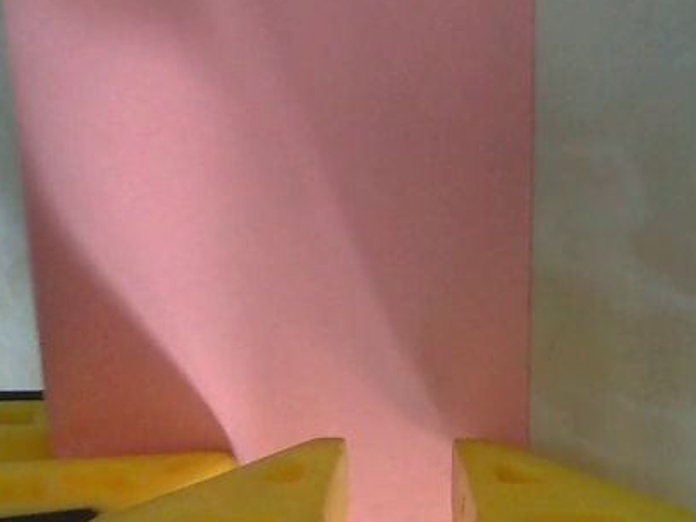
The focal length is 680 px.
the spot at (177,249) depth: 12.5 cm
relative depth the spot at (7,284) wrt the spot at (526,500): 13.4 cm
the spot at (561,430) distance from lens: 8.6 cm
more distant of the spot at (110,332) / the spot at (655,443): the spot at (110,332)
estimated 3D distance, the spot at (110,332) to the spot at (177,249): 2.2 cm
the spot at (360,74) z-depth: 9.1 cm
